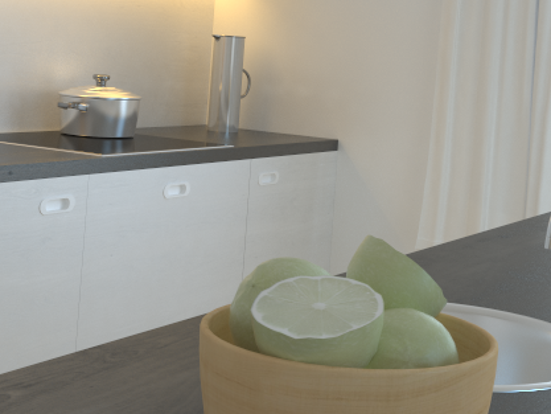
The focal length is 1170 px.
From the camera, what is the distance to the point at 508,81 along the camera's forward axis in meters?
3.88

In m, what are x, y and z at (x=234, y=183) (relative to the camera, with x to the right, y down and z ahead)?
(-0.13, -0.08, 3.74)

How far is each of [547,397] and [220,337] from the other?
473mm

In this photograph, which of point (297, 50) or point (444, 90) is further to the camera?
point (297, 50)

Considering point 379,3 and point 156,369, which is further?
point 379,3

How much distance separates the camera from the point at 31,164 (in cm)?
293

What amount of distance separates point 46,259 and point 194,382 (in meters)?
1.91

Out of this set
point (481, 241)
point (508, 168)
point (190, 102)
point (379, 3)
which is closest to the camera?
point (481, 241)

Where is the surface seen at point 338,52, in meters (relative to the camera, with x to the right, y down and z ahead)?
(0.23, -0.57, 4.28)

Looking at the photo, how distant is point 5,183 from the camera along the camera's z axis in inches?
113

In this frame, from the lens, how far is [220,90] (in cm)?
430

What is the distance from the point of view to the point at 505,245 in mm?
2141

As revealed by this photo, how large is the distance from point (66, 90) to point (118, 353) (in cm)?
256

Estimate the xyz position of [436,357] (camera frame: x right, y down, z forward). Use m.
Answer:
(0.11, 0.10, 0.78)

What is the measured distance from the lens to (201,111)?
4.57 meters

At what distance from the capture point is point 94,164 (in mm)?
3140

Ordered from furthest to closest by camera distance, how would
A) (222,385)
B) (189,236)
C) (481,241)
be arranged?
(189,236)
(481,241)
(222,385)

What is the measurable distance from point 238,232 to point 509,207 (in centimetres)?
91

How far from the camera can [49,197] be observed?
3.01 m

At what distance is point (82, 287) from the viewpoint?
10.4 feet

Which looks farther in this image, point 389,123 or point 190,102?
point 190,102

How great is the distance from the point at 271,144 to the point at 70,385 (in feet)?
9.13

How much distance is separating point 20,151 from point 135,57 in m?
1.07
